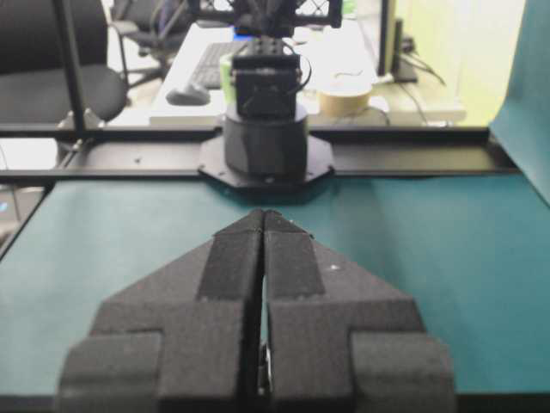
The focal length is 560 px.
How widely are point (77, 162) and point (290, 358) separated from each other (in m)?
0.72

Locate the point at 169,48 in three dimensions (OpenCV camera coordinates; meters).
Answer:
(-0.586, -0.954, 3.212)

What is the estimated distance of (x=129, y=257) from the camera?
55.3 cm

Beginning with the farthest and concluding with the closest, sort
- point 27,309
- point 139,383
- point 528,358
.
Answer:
point 27,309
point 528,358
point 139,383

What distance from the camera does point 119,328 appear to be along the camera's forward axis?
0.08 m

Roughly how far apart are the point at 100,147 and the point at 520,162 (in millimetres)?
561

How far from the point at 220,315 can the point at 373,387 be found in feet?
0.09

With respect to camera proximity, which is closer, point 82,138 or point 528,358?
point 528,358

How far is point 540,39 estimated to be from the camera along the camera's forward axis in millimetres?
624

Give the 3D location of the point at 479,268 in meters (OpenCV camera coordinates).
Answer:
(0.196, 0.050, 0.525)

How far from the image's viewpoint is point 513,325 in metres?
0.46

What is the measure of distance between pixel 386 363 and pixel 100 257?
511mm

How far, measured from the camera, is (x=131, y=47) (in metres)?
3.49

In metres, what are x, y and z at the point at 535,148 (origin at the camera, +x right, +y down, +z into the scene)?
(0.313, -0.078, 0.660)

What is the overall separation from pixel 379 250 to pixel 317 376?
1.577ft

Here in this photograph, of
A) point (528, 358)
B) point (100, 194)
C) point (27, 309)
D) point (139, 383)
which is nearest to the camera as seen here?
point (139, 383)

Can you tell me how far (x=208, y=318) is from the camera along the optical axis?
86 mm

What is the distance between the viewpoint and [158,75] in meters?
3.38

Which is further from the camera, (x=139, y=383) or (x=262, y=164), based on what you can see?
(x=262, y=164)

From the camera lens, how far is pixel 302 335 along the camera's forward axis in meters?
0.08

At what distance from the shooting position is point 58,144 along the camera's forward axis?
0.81 metres

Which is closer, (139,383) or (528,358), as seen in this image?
(139,383)

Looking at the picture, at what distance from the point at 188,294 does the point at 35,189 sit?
2.240ft
